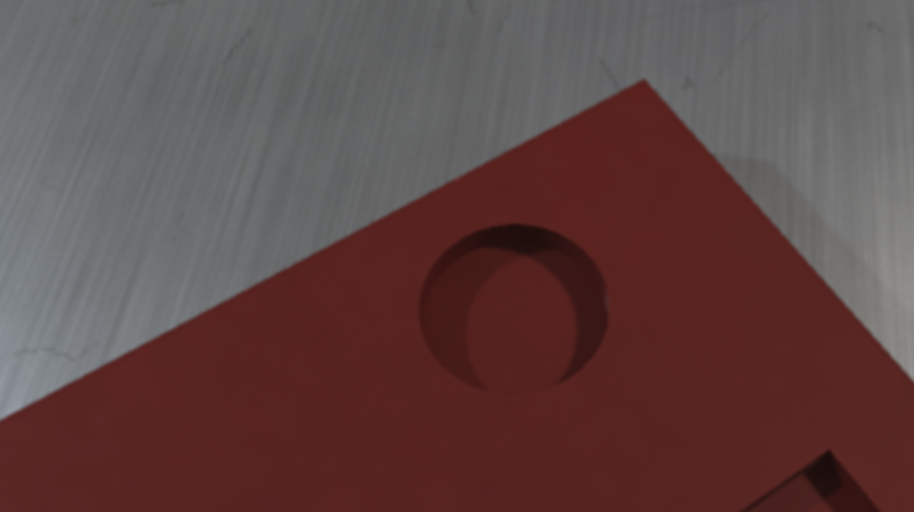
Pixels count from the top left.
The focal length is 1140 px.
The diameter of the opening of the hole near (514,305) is 3.0 centimetres.
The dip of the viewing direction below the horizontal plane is 60°.
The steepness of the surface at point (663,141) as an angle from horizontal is 0°.
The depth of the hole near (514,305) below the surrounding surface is 0.6 centimetres.
